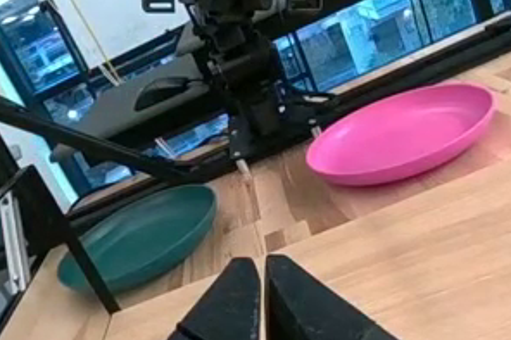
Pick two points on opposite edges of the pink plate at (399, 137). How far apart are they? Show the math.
Physical size ≈ 19.3 cm
Edge pixels: (309, 167), (492, 106)
Size in the image = sqrt((492 - 309)^2 + (167 - 106)^2) = 193 px
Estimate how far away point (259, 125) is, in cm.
76.6
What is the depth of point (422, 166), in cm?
52.2
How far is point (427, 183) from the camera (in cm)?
51.3
